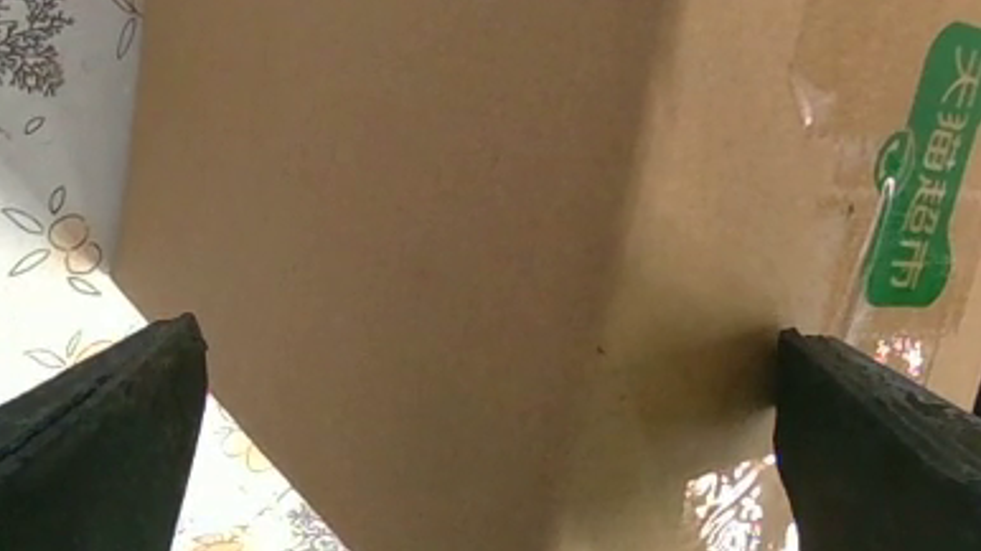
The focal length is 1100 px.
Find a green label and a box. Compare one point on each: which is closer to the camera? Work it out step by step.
Green label: at (967, 77), depth ≈ 15.7 cm
Box: at (598, 44), depth ≈ 12.6 cm
Depths: 12.6 < 15.7
Closer to the camera: box
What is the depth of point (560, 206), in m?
0.13
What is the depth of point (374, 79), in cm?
16.4
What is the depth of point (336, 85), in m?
0.17
